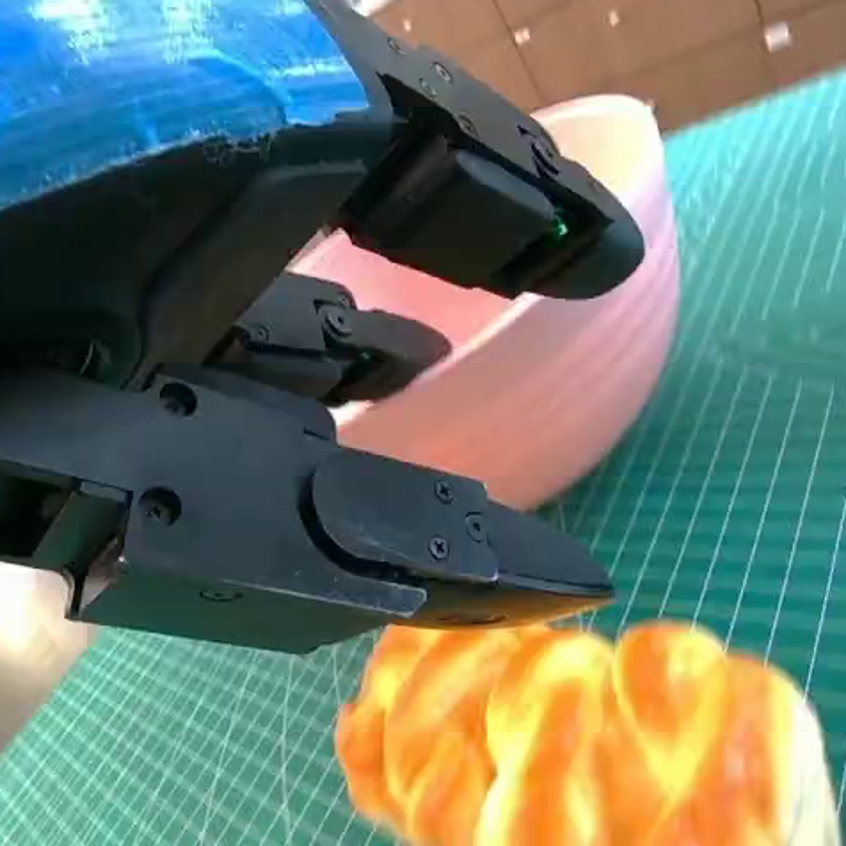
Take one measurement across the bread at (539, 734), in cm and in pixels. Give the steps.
Real size ≈ 10.6 cm
Edges: (336, 734), (822, 734)
Size in the image = 822 - 336 = 486 px
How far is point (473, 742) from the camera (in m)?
0.15
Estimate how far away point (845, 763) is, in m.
0.15
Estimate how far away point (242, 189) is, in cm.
6.4
